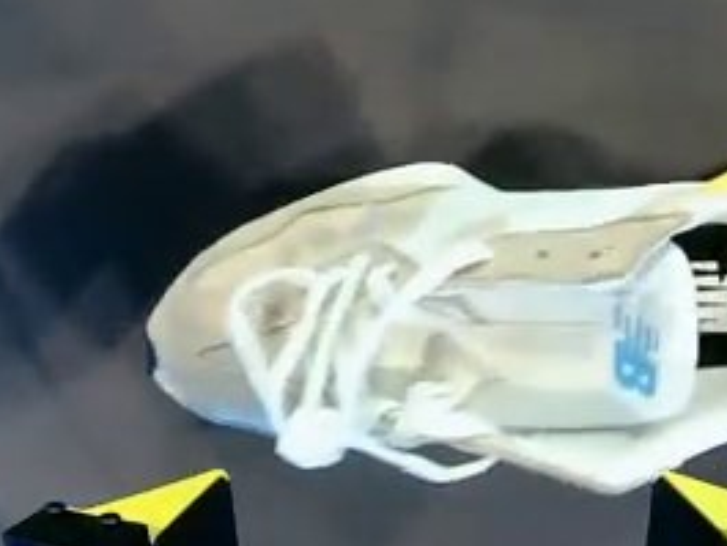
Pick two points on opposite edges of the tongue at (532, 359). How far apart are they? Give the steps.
Real size ≈ 7.6 cm
Opposite edges: (441, 378), (694, 327)
Apparent size = √((694 − 441)² + (378 − 327)²) = 258 px
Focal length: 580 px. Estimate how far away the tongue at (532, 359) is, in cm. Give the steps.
Distance = focal length × real size / apparent size = 580 × 7.6 / 258 = 17.1 cm
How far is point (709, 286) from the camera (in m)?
0.217
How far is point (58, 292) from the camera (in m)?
0.272
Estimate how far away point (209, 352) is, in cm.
20.0
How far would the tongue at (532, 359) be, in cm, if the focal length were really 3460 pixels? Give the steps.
Distance = focal length × real size / apparent size = 3460 × 7.6 / 258 = 101.9 cm
